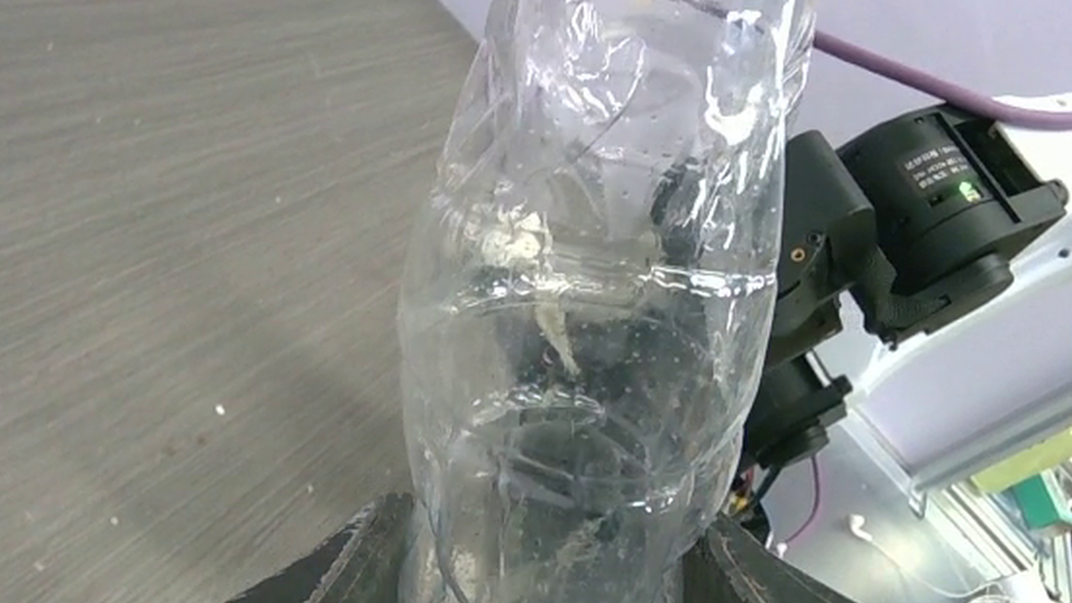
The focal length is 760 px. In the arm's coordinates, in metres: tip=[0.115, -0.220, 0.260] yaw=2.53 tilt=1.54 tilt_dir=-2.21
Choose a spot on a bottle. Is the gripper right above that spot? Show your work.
Bottle: at (586, 305)
Spot straight below the gripper: (542, 510)
Error right in the picture: about -0.023 m, after correcting for the viewing angle (in raw pixels, the point is right of the landing spot)
Error up in the picture: about 0.005 m
Picture right, in the arm's axes = (cos(yaw), sin(yaw)) = (cos(2.53), sin(2.53)) = (-0.819, 0.574)
Picture up, in the arm's axes = (-sin(yaw), cos(yaw)) = (-0.574, -0.819)
Move = error right * picture right + error up * picture up = -0.023 * (-0.819, 0.574) + 0.005 * (-0.574, -0.819) = (0.016, -0.017) m
Target = tip + move = (0.115, -0.220) + (0.016, -0.017) = (0.131, -0.237) m
Distance to move = sqrt(0.016^2 + (-0.017)^2) = 0.023 m
Lined up (within 0.02 m)? 0.023 >= 0.02, so no
